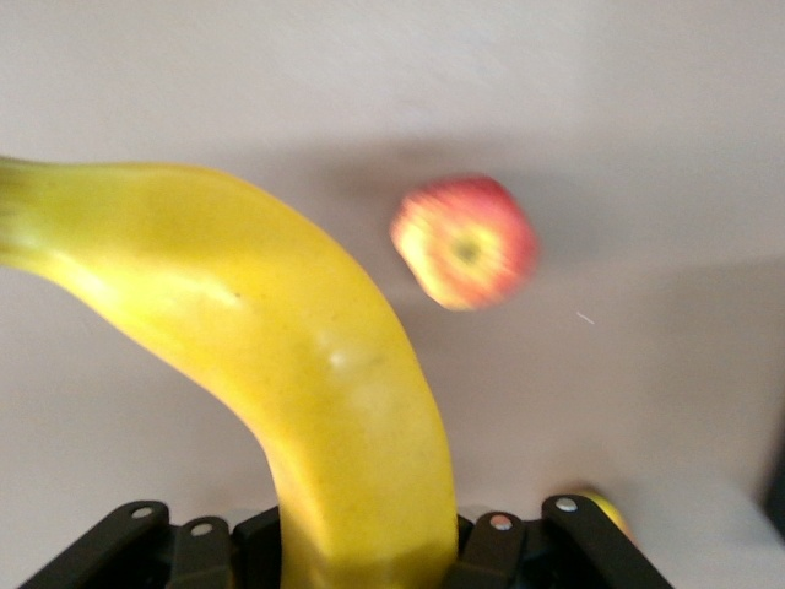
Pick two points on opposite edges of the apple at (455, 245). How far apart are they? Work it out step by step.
Actual size: about 6.3 cm
Opposite edges: (414, 274), (517, 205)
Size in pixels = sqrt((517 - 414)^2 + (274 - 205)^2) = 124 px
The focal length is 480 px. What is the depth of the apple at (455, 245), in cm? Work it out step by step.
Distance = focal length * actual size / size in pixels = 480 * 6.3 / 124 = 24.4 cm
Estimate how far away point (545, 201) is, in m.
0.282
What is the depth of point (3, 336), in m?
0.320
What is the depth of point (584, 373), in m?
0.328
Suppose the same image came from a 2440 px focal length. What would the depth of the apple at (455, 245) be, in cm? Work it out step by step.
Distance = focal length * actual size / size in pixels = 2440 * 6.3 / 124 = 124.0 cm
